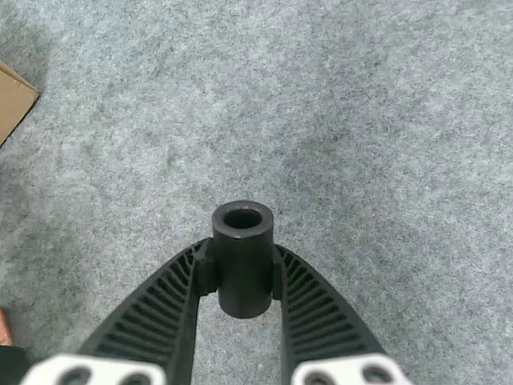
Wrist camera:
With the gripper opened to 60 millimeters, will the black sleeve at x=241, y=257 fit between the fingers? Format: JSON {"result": true}
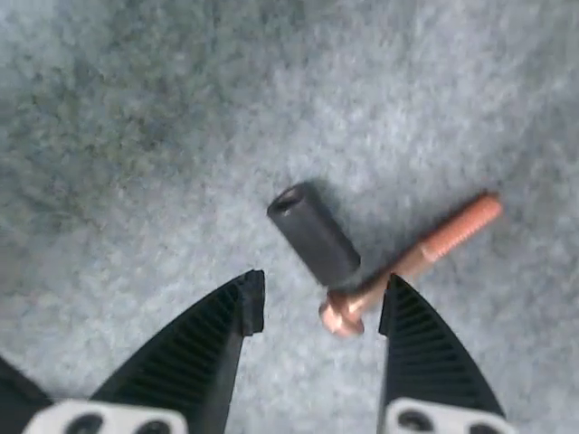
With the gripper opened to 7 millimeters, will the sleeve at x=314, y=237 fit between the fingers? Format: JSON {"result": false}
